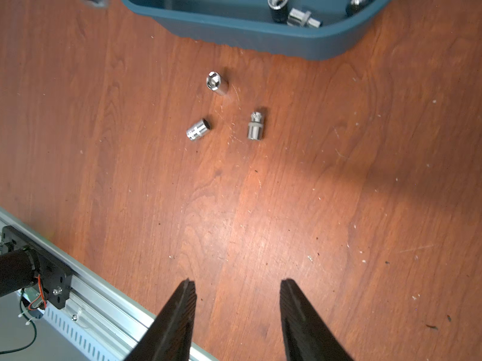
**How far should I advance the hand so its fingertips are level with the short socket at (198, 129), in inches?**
about 6.3 inches

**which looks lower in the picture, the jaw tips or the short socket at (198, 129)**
the jaw tips

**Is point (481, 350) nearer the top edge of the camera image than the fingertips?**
no

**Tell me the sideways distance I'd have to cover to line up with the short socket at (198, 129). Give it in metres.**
left 0.048 metres

